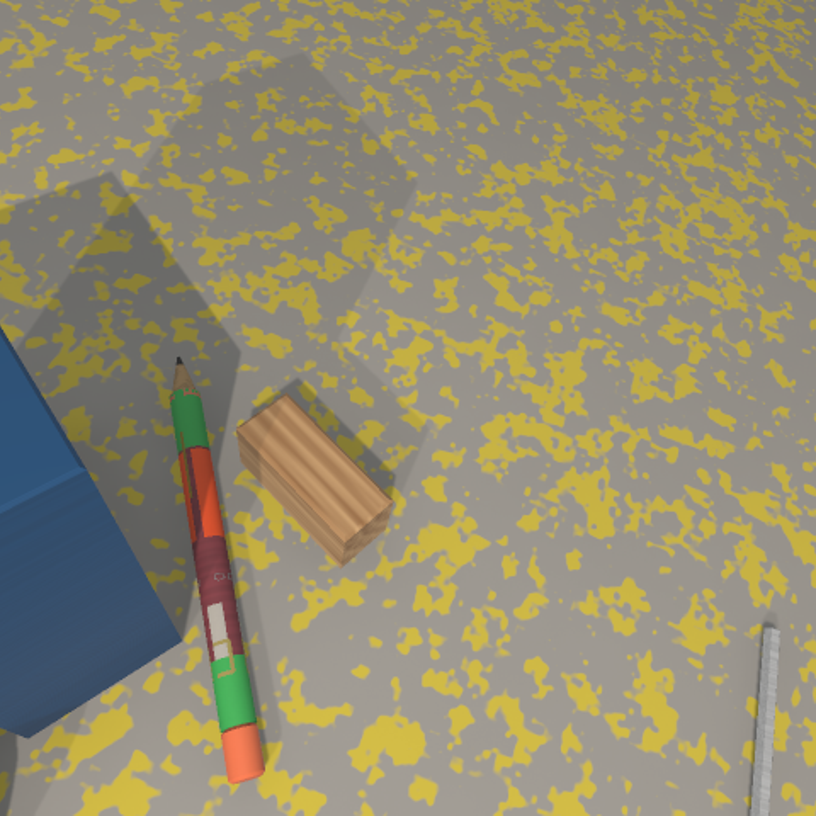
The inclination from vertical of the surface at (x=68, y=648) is 0 deg.
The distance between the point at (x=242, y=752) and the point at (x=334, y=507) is 0.076 m.
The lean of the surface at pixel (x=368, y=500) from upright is 90 deg.
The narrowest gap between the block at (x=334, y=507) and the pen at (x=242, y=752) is 0.010 m.
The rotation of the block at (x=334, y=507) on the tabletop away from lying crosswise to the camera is 46 deg.
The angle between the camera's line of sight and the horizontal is 60 deg.
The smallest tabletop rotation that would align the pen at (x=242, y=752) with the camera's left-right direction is 75 deg.
